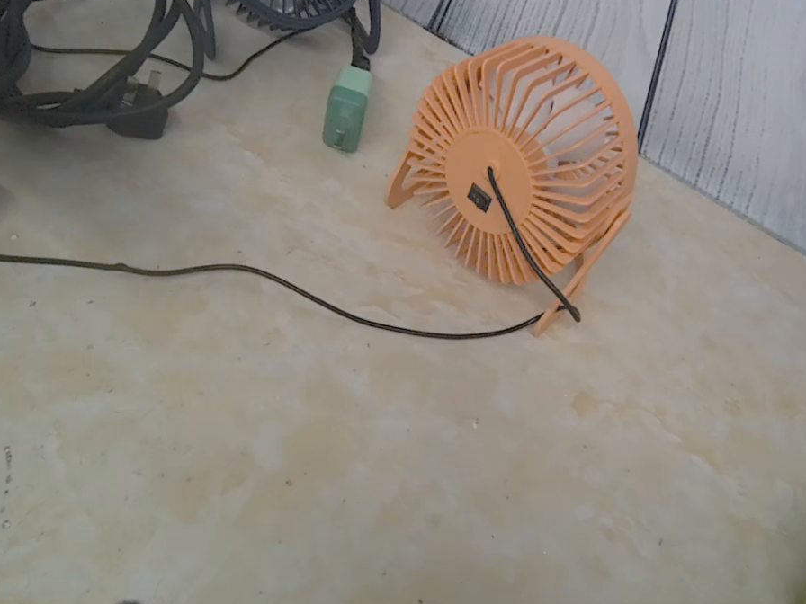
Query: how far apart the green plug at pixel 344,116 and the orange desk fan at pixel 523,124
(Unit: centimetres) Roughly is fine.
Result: That's roughly 14 centimetres.
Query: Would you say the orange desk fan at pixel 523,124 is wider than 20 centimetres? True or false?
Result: false
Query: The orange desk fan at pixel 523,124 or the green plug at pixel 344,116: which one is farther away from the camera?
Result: The green plug, by depth.
